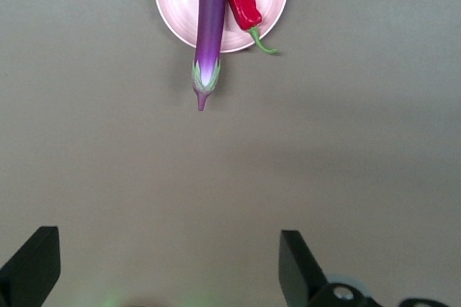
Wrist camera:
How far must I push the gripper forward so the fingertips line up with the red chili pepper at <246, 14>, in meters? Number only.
0.397
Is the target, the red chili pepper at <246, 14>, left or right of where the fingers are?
right
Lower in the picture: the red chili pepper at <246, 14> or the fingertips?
the fingertips
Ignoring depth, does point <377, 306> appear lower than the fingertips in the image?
yes
